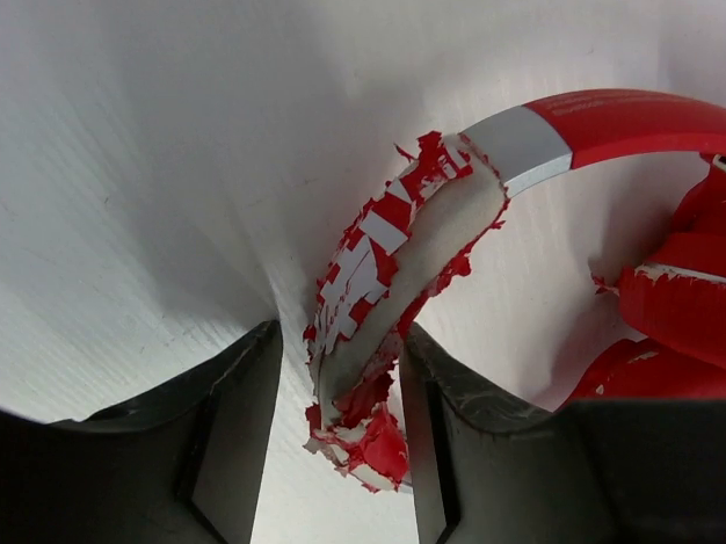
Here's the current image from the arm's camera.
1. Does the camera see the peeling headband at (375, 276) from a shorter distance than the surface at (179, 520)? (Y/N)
N.
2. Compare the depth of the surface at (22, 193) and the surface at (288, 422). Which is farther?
surface at (288, 422)
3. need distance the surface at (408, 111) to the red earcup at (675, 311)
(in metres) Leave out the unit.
0.095
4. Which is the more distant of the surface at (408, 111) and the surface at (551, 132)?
surface at (408, 111)
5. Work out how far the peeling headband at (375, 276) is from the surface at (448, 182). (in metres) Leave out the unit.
0.025
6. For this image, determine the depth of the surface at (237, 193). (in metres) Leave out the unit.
0.123
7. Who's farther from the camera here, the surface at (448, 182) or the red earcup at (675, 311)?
red earcup at (675, 311)
